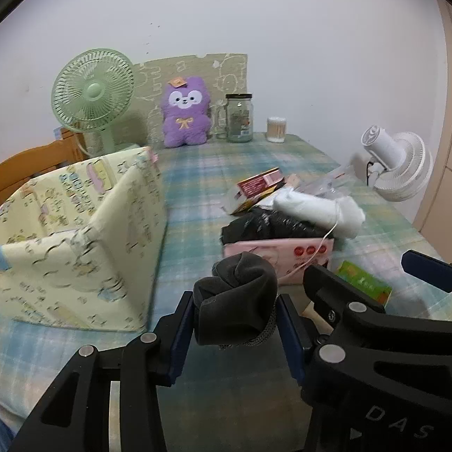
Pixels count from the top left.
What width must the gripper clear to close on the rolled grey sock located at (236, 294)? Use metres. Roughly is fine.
~0.04m.
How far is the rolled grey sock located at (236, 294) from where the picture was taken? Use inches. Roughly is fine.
~4in.
